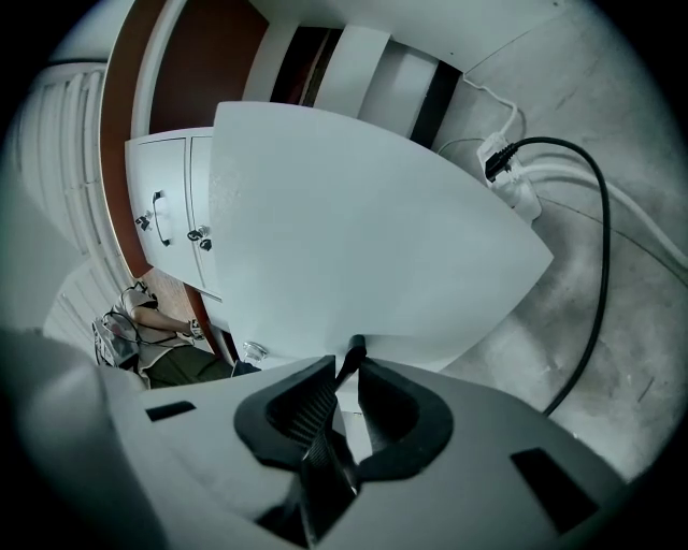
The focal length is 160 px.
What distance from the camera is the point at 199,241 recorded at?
23.1 centimetres

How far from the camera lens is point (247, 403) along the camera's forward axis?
4.9cm

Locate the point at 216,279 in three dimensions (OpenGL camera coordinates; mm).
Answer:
(-266, -7, -282)

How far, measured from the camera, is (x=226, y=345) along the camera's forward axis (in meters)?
0.720

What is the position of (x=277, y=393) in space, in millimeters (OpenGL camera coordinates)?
(-29, -50, -58)

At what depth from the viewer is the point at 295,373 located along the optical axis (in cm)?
7.8

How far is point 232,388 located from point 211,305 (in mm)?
694

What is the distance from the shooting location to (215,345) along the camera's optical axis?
28.24 inches

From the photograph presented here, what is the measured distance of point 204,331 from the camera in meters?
0.618

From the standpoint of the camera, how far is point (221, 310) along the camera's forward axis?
21.58 inches

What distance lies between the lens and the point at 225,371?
22.17 inches

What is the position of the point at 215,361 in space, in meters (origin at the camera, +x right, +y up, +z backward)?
(-0.601, -0.391, -0.578)

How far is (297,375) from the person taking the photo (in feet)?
0.250
